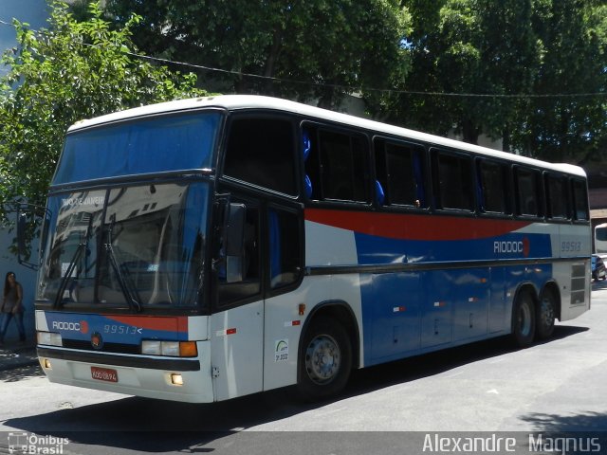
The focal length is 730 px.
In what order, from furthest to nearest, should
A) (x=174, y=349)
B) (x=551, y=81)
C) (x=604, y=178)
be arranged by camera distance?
(x=604, y=178) > (x=551, y=81) > (x=174, y=349)

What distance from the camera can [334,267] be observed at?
9219 millimetres

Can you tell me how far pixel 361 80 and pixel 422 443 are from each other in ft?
52.0

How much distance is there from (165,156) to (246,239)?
4.09ft

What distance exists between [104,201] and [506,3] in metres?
21.5

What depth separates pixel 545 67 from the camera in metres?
27.3

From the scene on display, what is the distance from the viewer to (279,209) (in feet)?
27.6

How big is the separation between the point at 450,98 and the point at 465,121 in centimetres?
142

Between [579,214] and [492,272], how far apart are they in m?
4.85

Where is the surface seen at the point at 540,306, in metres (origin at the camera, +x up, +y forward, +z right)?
(-1.59, 14.70, 4.75)

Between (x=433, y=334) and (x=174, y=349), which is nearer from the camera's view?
(x=174, y=349)

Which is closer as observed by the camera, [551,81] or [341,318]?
[341,318]

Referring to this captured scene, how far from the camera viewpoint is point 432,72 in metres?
27.4

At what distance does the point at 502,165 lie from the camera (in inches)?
528

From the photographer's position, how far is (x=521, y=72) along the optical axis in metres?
26.2

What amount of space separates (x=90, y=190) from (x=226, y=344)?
2.41 meters

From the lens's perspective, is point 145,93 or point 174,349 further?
point 145,93

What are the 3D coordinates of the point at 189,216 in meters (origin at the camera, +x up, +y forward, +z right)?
(0.11, 7.48, -1.17)

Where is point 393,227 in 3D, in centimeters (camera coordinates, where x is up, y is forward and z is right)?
(-1, 1034, 127)

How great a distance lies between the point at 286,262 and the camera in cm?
848

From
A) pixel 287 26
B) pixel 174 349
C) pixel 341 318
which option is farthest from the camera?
pixel 287 26

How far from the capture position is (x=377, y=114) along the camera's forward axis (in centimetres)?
2861

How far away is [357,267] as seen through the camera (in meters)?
9.64
